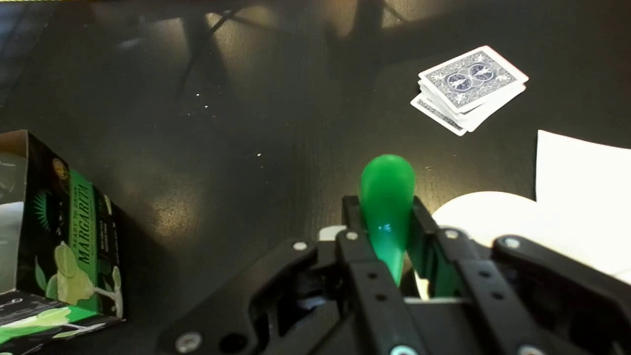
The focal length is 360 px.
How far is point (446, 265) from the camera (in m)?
0.111
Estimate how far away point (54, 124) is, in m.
0.387
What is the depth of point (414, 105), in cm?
37.1
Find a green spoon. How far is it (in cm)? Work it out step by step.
Position in the image: (386, 194)
Opposite edges: (363, 216), (409, 221)
Apparent size = sqrt((409 - 363)^2 + (221 - 216)^2) = 46 px
Actual size ≈ 2.0 cm
Depth = focal length * actual size / apparent size = 360 * 2.0 / 46 = 15.7 cm
